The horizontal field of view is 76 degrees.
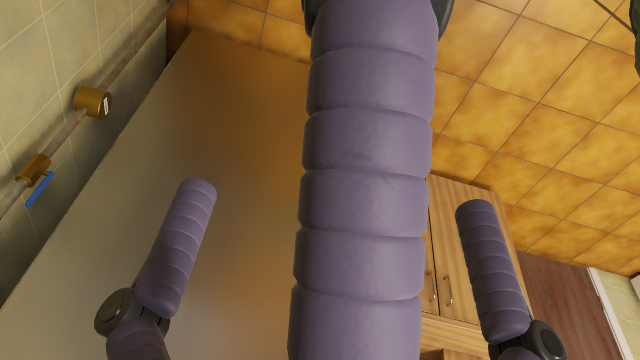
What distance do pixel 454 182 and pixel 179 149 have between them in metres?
1.441

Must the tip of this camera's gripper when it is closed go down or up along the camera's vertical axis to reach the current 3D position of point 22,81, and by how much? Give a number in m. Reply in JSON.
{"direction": "up", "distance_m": 0.205}

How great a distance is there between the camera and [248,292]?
102.1 centimetres

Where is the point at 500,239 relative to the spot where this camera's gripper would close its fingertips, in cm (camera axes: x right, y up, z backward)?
(5.1, -3.3, -0.3)

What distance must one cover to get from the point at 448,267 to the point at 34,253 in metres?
1.492

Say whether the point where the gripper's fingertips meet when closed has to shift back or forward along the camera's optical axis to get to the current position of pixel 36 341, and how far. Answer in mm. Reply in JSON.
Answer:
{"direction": "forward", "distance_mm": 695}

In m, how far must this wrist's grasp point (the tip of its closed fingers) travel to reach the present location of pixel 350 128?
0.092

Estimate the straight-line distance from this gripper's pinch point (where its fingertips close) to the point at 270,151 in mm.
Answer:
1252

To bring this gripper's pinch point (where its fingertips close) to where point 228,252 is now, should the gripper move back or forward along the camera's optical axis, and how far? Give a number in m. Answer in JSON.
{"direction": "forward", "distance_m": 0.948}

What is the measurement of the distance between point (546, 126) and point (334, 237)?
2.192 metres

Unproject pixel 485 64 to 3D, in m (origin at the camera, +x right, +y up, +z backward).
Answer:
(0.701, 0.489, -1.746)

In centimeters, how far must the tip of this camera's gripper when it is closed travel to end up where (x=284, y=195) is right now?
113.7

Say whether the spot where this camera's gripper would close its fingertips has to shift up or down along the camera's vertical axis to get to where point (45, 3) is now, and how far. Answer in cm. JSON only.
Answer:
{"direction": "up", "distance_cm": 38.0}

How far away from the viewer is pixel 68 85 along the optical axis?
1113 mm

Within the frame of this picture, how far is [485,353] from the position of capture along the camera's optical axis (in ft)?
5.607

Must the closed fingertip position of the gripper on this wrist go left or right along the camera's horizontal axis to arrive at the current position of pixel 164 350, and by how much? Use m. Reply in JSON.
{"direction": "left", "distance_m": 0.047}

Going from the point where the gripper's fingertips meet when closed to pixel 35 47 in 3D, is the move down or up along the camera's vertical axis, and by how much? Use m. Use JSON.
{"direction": "up", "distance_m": 0.285}

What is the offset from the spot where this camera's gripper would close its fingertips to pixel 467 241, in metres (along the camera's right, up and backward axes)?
(0.042, -0.034, -0.006)

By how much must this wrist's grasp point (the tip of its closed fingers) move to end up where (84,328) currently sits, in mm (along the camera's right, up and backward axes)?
(-501, -326, -735)

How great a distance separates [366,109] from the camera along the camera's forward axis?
3.9 centimetres
